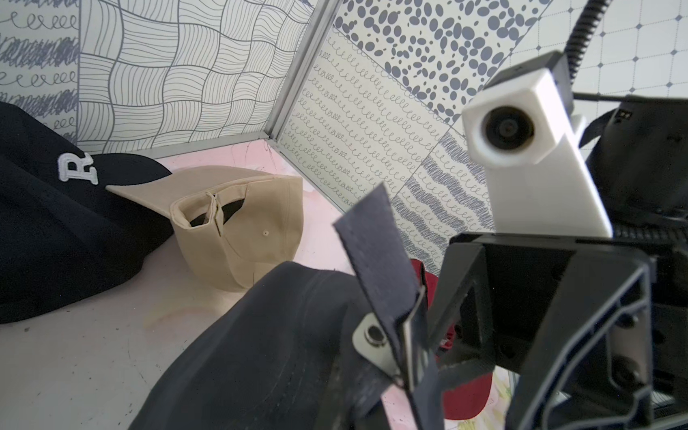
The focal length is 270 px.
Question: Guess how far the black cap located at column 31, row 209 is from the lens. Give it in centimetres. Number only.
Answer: 22.3

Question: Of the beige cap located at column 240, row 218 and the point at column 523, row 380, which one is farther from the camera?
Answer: beige cap located at column 240, row 218

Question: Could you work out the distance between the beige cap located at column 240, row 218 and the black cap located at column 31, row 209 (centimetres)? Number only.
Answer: 19.5

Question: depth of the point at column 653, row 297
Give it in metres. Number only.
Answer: 0.111

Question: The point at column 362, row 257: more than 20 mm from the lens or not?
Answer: Yes.

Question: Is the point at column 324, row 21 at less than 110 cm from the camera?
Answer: Yes.

